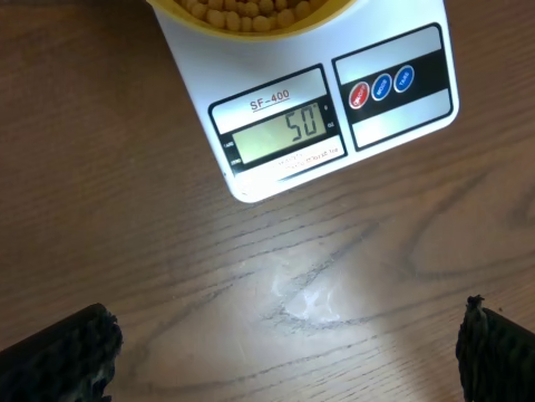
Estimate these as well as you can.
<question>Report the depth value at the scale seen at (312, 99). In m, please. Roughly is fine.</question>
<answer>0.20 m</answer>
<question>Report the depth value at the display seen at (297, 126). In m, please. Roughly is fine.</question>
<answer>0.21 m</answer>
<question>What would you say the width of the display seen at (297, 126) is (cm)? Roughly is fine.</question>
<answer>2 cm</answer>
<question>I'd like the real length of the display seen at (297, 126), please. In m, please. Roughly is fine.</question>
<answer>0.05 m</answer>
